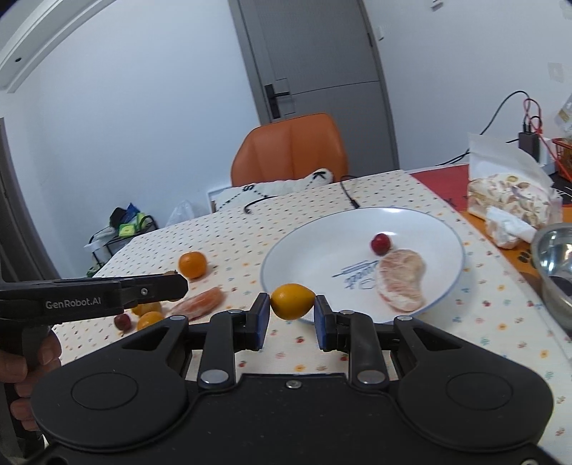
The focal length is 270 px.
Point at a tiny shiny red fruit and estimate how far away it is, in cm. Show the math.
Position in the image: (380, 243)
Edge pixels: (373, 252), (388, 236)
Size in the image = sqrt((388 - 373)**2 + (252 - 236)**2) = 22 px
Real size ~ 2.5 cm
Distance from the camera = focal length * real size / size in the image = 270 * 2.5 / 22 = 30.7 cm
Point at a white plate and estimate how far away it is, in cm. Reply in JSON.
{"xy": [304, 247], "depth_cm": 32.8}
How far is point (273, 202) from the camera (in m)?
0.587
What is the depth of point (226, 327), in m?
0.083
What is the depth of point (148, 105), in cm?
152.6
